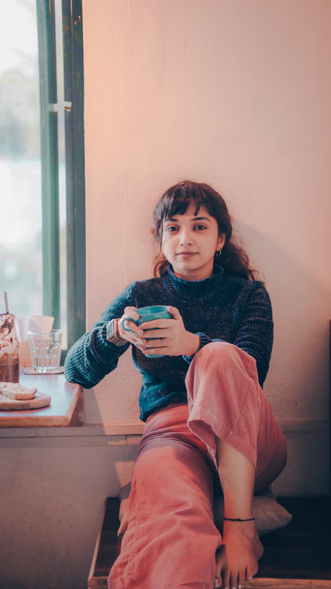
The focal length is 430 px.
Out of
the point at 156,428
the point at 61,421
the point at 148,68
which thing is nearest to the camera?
the point at 61,421

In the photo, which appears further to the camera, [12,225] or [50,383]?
[12,225]

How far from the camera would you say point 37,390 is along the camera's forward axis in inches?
47.0

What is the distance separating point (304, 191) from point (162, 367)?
0.82 metres

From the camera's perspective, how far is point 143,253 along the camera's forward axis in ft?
5.05

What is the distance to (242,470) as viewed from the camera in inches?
38.9

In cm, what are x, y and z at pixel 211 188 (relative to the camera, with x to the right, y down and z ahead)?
(15, -35, 141)

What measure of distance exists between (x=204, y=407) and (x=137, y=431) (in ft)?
2.08

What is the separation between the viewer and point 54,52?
1.58 m

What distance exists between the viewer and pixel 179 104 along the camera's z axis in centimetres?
151

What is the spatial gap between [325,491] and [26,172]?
1646mm

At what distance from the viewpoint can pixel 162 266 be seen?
1.49m

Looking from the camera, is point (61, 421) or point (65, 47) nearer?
point (61, 421)

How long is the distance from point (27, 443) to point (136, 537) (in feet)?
2.46

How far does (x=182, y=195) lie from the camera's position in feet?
4.44

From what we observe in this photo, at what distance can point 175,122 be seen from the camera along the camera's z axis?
1510mm

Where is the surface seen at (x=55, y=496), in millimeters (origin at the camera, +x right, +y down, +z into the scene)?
(-394, 724, 1529)

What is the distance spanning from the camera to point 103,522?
52.4 inches

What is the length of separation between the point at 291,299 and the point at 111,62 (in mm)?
1051

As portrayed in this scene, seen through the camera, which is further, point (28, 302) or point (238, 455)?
point (28, 302)

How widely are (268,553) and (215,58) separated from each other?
1.55 metres

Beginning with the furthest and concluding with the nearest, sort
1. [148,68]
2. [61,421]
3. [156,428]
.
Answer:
[148,68] → [156,428] → [61,421]

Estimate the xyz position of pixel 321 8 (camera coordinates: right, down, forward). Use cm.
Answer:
(55, -101, 151)
